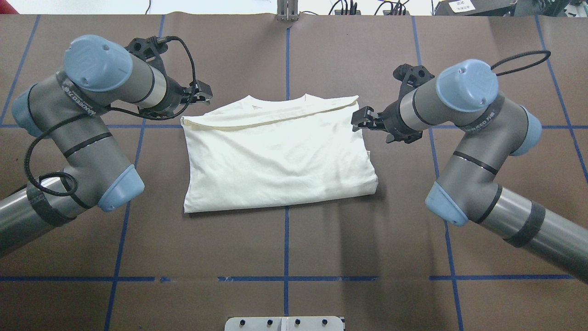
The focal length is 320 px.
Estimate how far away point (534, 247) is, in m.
0.50
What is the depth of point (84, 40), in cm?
43.6
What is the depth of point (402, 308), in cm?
73.4
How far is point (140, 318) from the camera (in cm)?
72.1
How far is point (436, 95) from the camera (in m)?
0.51
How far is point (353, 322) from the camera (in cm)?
72.3
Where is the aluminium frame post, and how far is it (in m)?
(287, 10), 0.991 m
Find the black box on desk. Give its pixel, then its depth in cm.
(443, 8), 111.8 cm
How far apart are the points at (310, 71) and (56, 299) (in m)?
0.87
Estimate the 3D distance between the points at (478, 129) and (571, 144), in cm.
60.3
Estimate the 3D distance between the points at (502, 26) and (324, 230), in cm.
88.0
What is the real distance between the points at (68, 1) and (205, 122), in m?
0.85
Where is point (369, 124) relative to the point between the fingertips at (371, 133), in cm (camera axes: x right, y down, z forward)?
-2.1, -1.2, -7.3
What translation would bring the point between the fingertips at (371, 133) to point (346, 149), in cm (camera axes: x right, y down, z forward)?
-4.9, 3.5, 7.3
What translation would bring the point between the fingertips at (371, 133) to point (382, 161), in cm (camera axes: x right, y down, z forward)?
5.0, 6.7, 8.6
